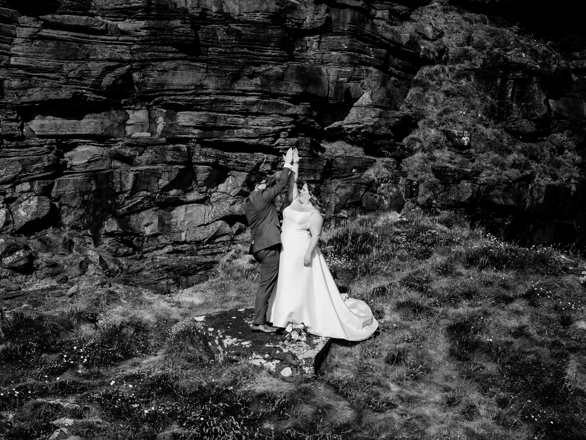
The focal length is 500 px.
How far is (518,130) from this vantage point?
17.1 metres

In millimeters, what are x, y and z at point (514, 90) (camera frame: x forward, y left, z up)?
(17382, -7611, 4438)

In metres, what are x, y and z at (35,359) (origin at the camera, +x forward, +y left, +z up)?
(8.57, 4.45, -2.41)

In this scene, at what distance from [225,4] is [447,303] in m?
10.5

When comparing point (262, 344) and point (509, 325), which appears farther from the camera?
point (509, 325)

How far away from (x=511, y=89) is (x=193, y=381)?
14.9m

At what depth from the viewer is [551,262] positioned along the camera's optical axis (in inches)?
490

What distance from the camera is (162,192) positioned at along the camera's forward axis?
1338cm

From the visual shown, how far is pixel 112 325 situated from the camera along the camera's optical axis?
970 cm

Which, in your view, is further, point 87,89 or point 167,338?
point 87,89

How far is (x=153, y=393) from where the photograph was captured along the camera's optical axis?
7582mm

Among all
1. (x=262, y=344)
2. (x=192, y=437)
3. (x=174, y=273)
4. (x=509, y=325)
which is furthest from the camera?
(x=174, y=273)

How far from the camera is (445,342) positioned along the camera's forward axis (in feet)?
30.6

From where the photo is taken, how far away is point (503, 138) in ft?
55.0

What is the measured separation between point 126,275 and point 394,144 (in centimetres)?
915

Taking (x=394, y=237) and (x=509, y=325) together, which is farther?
(x=394, y=237)

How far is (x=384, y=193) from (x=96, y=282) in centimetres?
851

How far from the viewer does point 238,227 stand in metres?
13.9

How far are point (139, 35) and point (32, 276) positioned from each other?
7.05 meters

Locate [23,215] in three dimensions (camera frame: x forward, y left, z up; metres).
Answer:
(12.64, 6.86, 0.11)

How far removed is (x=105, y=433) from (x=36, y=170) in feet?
28.4

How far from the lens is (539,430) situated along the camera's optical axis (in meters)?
7.17

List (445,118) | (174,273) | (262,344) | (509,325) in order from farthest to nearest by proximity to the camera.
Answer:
(445,118)
(174,273)
(509,325)
(262,344)
